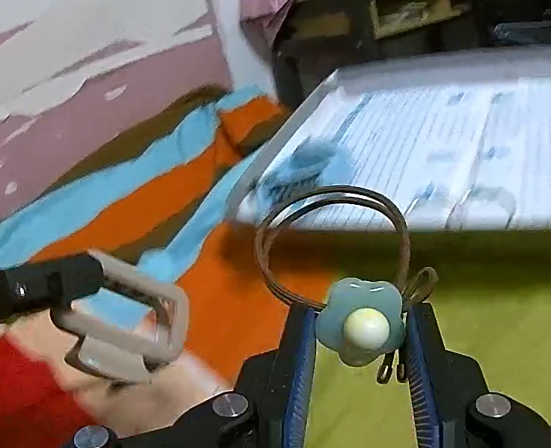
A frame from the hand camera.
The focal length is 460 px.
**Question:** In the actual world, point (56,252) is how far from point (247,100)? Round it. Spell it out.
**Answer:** fifty-nine centimetres

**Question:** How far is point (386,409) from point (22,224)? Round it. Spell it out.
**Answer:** eighty-one centimetres

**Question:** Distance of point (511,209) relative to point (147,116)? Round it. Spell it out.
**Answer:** ninety-nine centimetres

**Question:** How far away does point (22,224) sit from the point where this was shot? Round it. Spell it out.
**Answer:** eighty-one centimetres

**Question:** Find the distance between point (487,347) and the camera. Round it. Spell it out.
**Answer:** twenty-four centimetres

